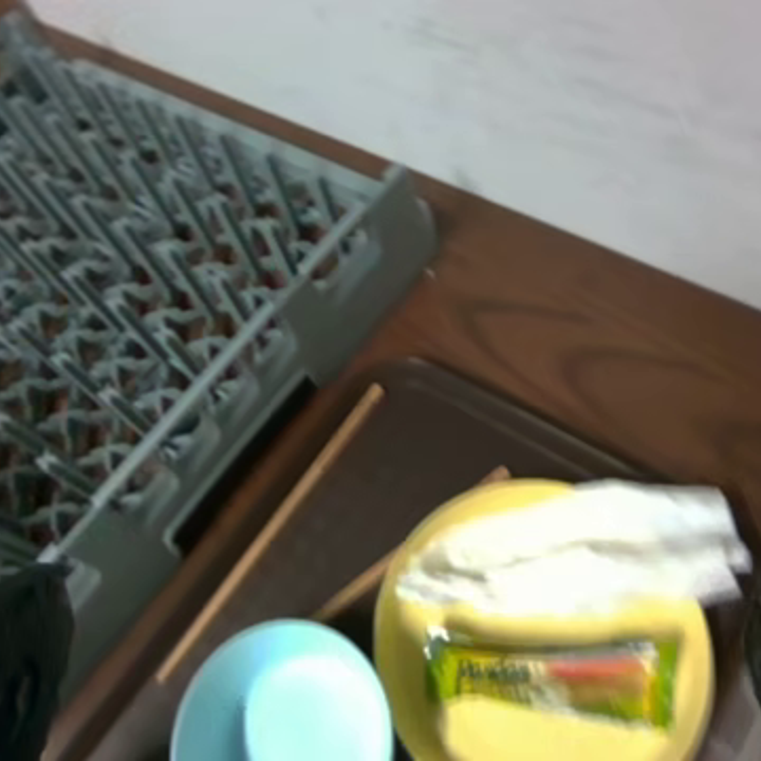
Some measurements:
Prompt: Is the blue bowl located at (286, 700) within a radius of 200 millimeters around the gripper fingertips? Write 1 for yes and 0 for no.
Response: 0

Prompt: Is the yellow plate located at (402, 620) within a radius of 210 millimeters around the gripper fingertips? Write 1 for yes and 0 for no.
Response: 0

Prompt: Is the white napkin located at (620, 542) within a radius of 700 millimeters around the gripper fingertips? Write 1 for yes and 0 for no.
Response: 1

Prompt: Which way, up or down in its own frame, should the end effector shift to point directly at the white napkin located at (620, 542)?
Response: down

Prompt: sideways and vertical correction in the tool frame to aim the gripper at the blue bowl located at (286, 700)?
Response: left: 69 millimeters / down: 270 millimeters

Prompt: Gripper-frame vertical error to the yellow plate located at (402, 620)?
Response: down: 232 millimeters

